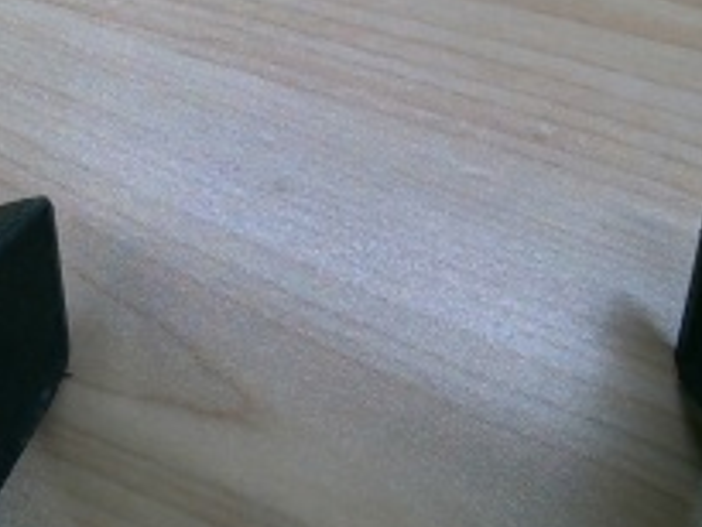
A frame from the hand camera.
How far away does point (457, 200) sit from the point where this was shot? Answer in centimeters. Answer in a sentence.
In this image, the depth of point (457, 200) is roughly 11.1 centimeters.
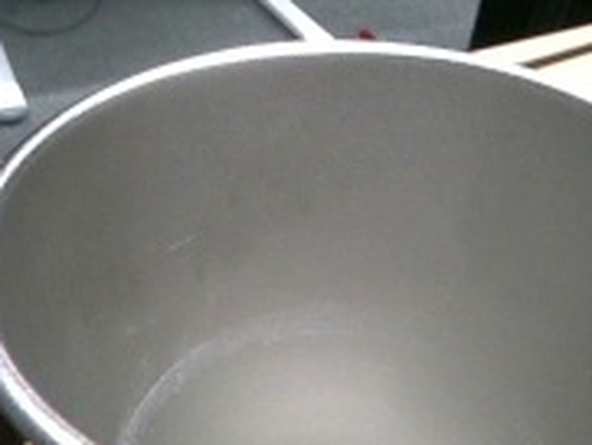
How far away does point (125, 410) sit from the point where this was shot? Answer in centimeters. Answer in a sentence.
In this image, the depth of point (125, 410) is roughly 10.2 centimeters.
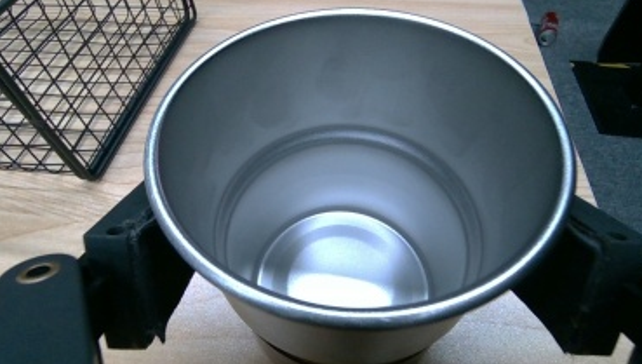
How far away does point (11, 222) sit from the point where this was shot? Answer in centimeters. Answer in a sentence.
In this image, the depth of point (11, 222) is roughly 15.8 centimeters.
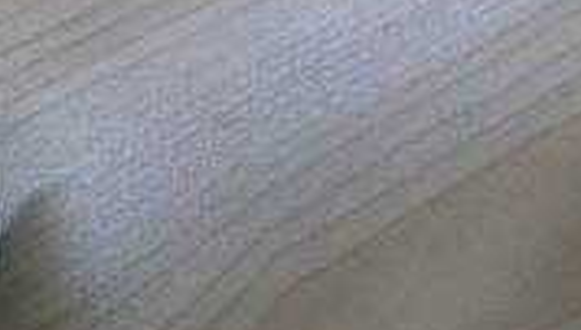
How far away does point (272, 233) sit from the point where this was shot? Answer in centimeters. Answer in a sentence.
In this image, the depth of point (272, 233) is roughly 10.1 centimeters.
